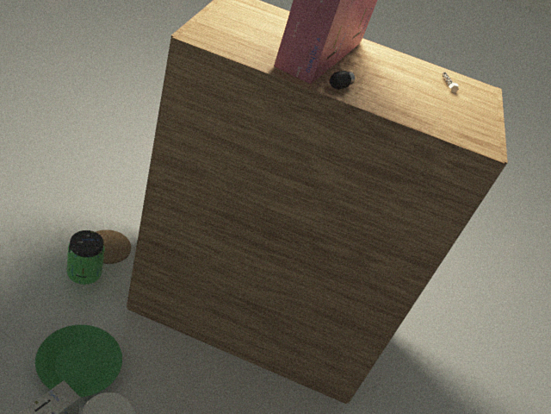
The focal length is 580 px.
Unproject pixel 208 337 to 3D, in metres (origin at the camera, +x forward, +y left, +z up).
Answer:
(1.144, 0.132, -0.258)

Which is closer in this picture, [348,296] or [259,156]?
[259,156]

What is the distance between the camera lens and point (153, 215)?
3.267ft

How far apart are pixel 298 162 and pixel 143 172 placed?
0.750 metres

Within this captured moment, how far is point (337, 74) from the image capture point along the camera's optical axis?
0.791 m

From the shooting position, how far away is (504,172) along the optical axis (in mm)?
2015

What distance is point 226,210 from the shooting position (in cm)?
94.5

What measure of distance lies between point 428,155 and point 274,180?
0.751 feet

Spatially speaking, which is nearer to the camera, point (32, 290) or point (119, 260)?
point (32, 290)

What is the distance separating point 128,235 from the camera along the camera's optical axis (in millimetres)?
1320

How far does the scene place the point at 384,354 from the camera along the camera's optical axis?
4.154 ft

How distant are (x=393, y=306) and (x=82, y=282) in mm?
624

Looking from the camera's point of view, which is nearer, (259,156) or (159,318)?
(259,156)

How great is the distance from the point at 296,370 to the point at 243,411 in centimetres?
13.1

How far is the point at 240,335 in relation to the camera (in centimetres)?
111.4

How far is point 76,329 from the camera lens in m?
1.077

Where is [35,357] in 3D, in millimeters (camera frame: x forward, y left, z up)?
(1008, 425, -267)
